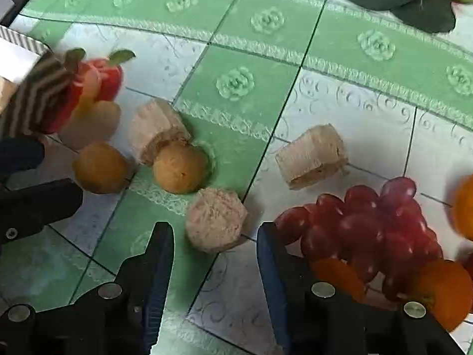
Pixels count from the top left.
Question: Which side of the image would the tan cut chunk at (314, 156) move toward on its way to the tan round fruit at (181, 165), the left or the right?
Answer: left

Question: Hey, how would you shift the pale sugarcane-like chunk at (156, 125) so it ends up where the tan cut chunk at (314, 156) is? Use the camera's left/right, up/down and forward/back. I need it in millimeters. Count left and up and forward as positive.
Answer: -64, -14, -21

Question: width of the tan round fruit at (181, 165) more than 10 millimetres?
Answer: yes

